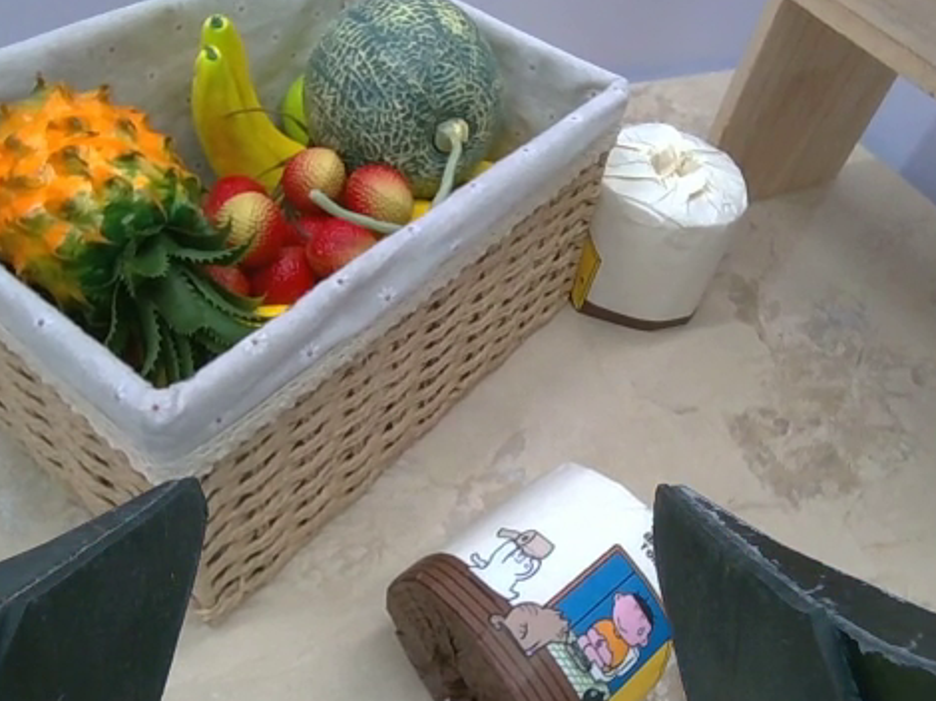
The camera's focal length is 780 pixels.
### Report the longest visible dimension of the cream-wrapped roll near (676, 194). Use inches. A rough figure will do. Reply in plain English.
close to 6 inches

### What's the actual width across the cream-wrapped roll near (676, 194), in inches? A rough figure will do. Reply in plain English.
Just about 4 inches.

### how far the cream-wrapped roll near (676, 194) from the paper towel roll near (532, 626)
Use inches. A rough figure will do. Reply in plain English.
Best guess: 12 inches.

